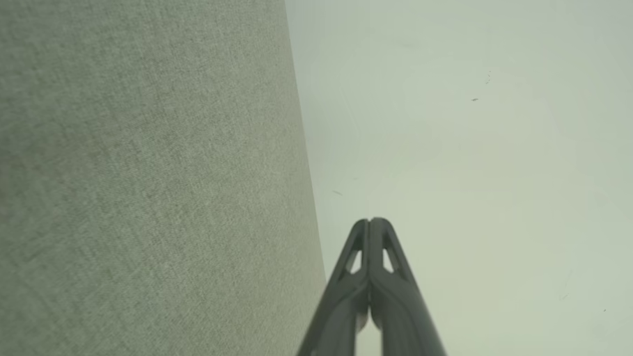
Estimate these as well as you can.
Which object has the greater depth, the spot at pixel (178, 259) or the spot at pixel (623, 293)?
Looks like the spot at pixel (623, 293).
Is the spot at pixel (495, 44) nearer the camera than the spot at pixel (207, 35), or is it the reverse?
The spot at pixel (207, 35), by the look of it.
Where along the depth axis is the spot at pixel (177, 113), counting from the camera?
That's 22.1 cm.
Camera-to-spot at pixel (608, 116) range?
Its depth is about 44.1 cm.
